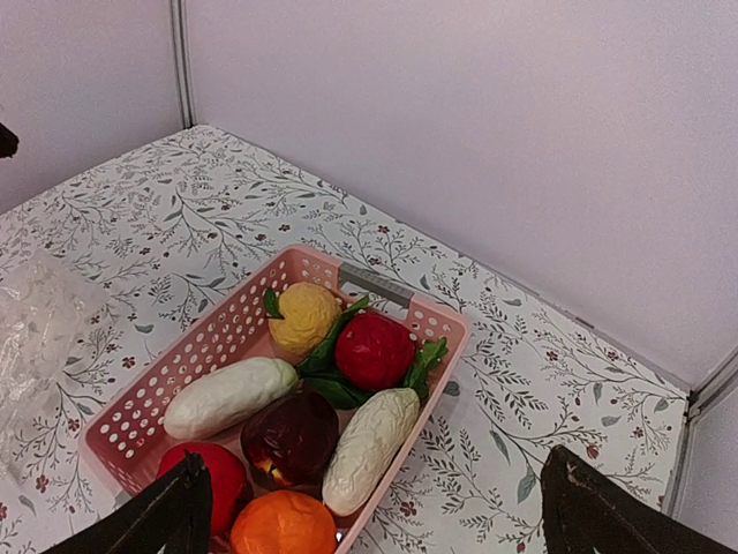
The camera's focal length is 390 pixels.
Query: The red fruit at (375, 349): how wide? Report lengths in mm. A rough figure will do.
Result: 68 mm
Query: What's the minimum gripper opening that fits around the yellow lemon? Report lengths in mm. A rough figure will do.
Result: 70 mm
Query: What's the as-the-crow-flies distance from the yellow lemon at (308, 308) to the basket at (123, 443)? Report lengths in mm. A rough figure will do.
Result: 210 mm
